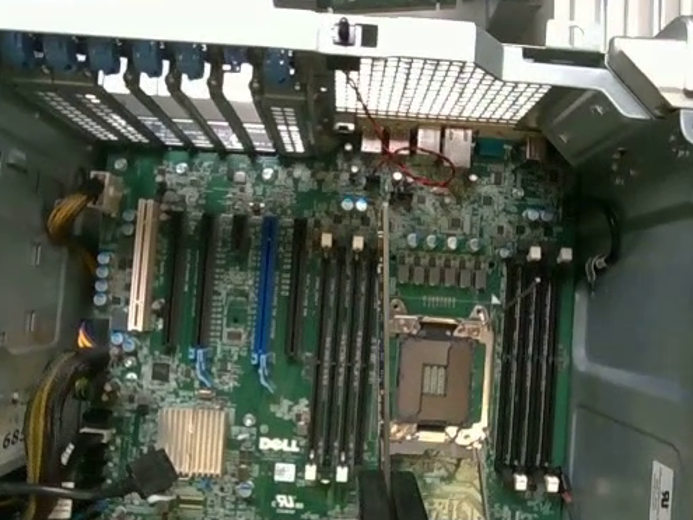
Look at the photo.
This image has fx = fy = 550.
In three-dimensional space, how far apart are point (147, 395) and point (668, 384)?
Options: 0.306 meters | 0.523 meters
Answer: 0.306 meters
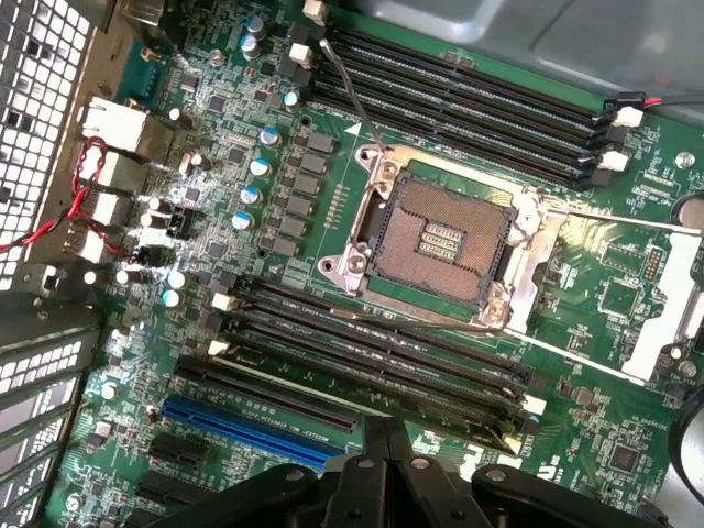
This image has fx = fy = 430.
In three-dimensional space, how far apart are point (345, 309) and point (95, 251)?
Options: 0.189 meters | 0.303 meters | 0.118 meters
Answer: 0.118 meters
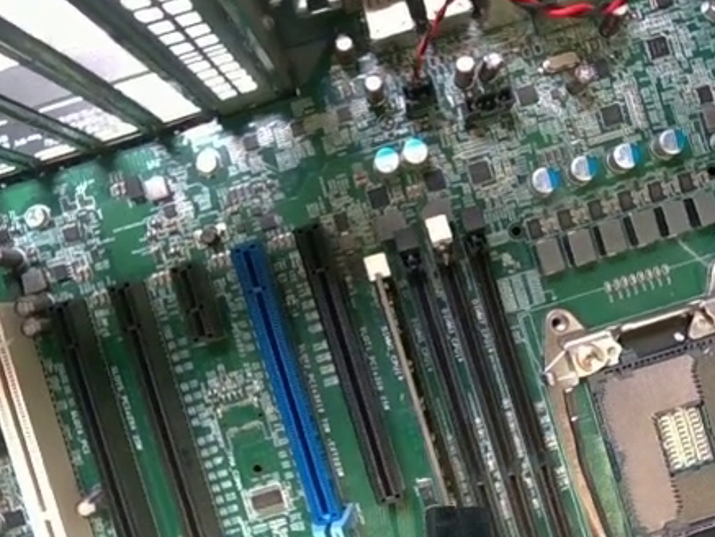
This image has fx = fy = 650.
In three-dimensional space, how far apart are point (292, 411) and point (254, 333)?
Options: 0.027 meters | 0.013 meters
Answer: 0.027 meters
